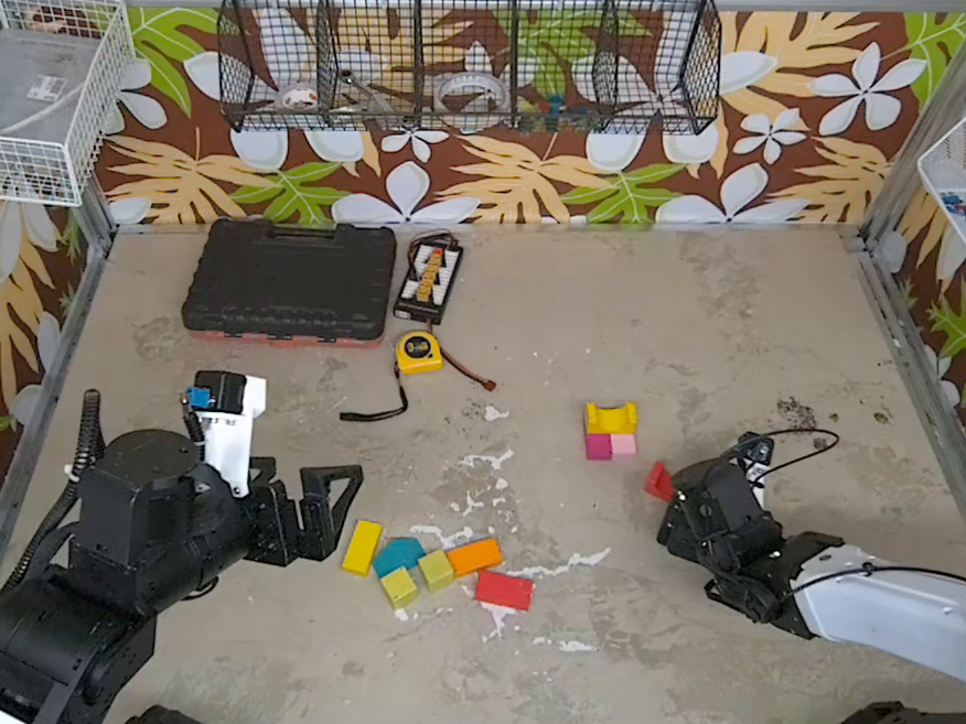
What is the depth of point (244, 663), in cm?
83.8
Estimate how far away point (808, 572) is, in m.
0.631
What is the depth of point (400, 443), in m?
0.998
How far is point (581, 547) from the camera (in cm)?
91.9
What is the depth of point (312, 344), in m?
1.067
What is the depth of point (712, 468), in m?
0.734
